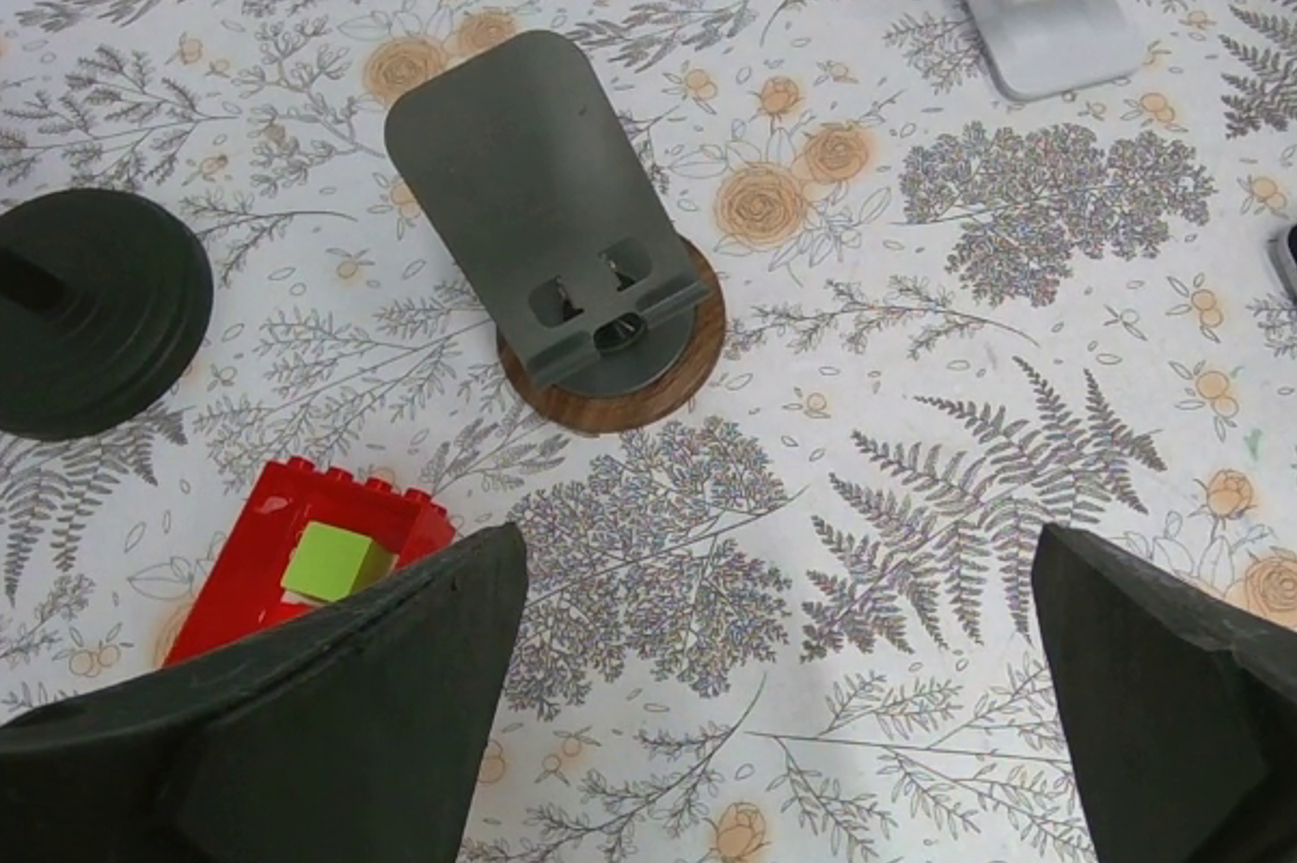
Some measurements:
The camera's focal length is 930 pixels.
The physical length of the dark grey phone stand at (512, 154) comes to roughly thirteen centimetres.
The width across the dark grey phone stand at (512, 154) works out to seven centimetres.
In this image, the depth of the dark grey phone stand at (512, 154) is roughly twenty-nine centimetres.
